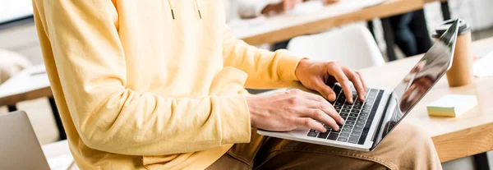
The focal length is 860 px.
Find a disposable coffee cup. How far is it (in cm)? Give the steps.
Pixel: (459, 54)
Edges: (453, 20), (463, 85)
Size in the image = sqrt((463 - 453)^2 + (85 - 20)^2) = 66 px
Actual size ≈ 13.7 cm
Distance from the camera = focal length * actual size / size in the image = 860 * 13.7 / 66 = 178.5 cm
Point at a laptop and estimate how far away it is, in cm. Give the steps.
Pixel: (379, 103)
Edges: (260, 134), (453, 55)
Size in the image = sqrt((453 - 260)^2 + (134 - 55)^2) = 209 px
Actual size ≈ 37.6 cm
Distance from the camera = focal length * actual size / size in the image = 860 * 37.6 / 209 = 154.7 cm
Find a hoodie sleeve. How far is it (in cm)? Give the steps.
Pixel: (260, 63)
Edges: (223, 47), (297, 80)
Size in the image = sqrt((297 - 223)^2 + (80 - 47)^2) = 81 px
Actual size ≈ 18.0 cm
Distance from the camera = focal length * actual size / size in the image = 860 * 18.0 / 81 = 191.1 cm
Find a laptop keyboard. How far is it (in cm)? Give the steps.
Pixel: (352, 117)
Edges: (327, 139), (380, 89)
Size in the image = sqrt((380 - 327)^2 + (139 - 89)^2) = 73 px
Actual size ≈ 13.3 cm
Distance from the camera = focal length * actual size / size in the image = 860 * 13.3 / 73 = 156.7 cm
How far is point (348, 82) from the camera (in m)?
1.699
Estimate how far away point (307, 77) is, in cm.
178.0
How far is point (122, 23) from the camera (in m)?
1.530
